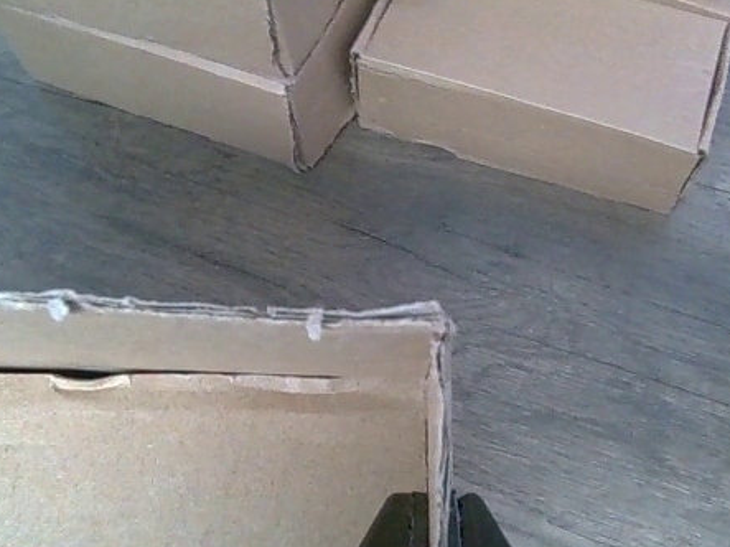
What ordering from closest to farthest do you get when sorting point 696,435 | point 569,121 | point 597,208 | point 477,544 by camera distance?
point 477,544 → point 696,435 → point 569,121 → point 597,208

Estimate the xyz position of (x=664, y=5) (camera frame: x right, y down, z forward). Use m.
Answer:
(0.160, -0.143, 0.333)

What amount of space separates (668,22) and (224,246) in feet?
0.856

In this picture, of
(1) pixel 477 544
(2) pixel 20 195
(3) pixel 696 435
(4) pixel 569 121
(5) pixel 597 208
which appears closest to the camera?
(1) pixel 477 544

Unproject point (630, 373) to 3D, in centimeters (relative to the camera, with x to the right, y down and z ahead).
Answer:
(12.8, 4.8, 29.9)

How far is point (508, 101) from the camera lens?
0.315 metres

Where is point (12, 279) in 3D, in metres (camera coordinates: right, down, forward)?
(-0.180, 0.003, 0.344)

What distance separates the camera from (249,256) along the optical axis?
0.342 metres

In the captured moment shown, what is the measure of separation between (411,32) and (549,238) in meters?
0.129

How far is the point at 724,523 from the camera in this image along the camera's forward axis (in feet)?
0.868

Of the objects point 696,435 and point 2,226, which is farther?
point 2,226

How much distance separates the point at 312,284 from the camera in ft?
1.090

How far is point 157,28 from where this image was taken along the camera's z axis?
313 mm

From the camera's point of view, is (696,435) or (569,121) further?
(569,121)

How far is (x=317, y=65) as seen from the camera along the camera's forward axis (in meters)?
0.325

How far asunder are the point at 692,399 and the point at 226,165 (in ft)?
0.896

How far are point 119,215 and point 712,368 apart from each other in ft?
1.037

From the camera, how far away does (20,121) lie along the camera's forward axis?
0.393 meters

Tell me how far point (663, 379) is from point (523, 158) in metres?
0.136

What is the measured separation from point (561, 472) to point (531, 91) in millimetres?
183

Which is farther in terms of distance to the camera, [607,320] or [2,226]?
[2,226]

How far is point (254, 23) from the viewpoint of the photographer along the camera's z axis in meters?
0.283

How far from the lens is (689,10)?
0.336 m
